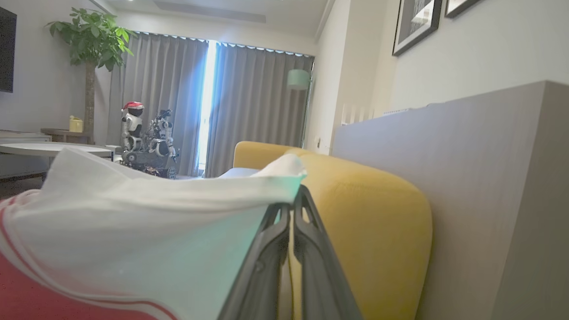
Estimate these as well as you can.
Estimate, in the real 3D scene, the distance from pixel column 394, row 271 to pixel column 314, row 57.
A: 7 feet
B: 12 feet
B: 12 feet
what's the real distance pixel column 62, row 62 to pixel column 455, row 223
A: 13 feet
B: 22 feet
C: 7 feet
A: 13 feet
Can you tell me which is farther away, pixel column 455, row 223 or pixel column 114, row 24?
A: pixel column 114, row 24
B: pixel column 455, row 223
A: pixel column 114, row 24
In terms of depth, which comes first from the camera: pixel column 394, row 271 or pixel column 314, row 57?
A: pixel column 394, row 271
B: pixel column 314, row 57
A: pixel column 394, row 271
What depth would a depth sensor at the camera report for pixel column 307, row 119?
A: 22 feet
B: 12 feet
B: 12 feet
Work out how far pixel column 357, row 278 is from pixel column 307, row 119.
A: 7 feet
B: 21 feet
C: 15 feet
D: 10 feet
D: 10 feet
